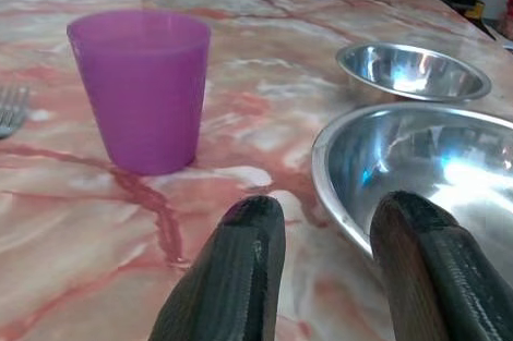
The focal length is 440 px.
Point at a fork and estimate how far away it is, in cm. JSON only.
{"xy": [3, 119], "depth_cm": 30.1}
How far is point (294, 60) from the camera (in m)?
0.460
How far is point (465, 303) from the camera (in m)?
0.062
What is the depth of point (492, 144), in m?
0.264
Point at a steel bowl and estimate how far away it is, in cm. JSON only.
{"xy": [386, 72], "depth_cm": 38.5}
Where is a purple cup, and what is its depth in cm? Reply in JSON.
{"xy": [154, 88], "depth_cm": 22.7}
